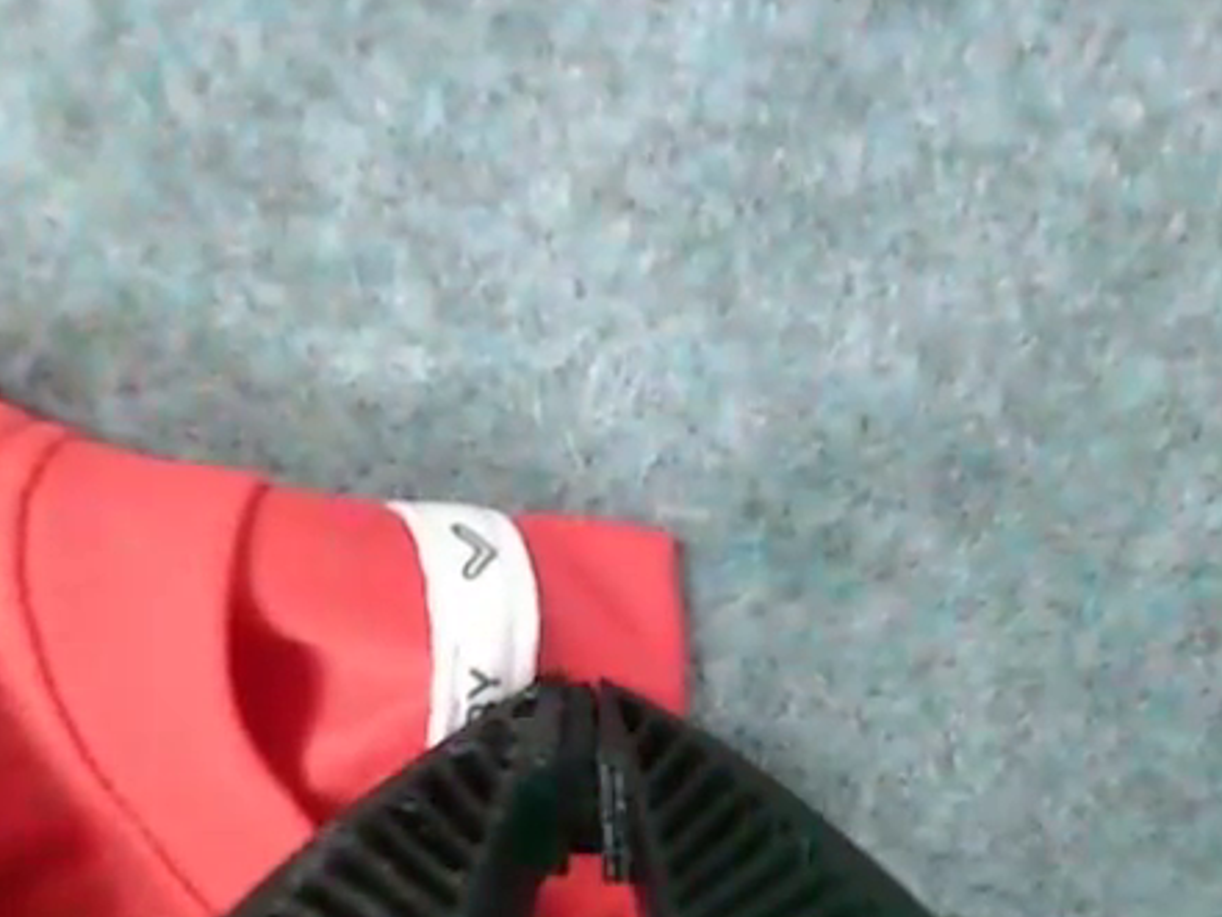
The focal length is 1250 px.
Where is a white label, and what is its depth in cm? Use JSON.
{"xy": [475, 613], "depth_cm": 12.2}
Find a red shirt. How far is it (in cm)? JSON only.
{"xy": [123, 630], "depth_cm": 12.1}
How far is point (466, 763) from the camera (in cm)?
11.5
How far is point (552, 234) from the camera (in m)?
0.119
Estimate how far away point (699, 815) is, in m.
0.109
